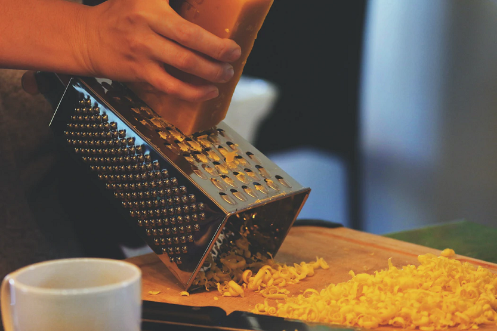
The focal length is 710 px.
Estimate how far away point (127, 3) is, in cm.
66.8
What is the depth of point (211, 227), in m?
0.677
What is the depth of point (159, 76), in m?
0.676
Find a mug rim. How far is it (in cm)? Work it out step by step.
Location: (74, 291)
Edges: (3, 280), (141, 274)
Size in pixels = √((141 − 3)² + (280 − 274)²) = 138 px
True size ≈ 9.0 cm
Distance from the camera = focal length × true size ÷ size in pixels = 710 × 9.0 ÷ 138 = 46.3 cm
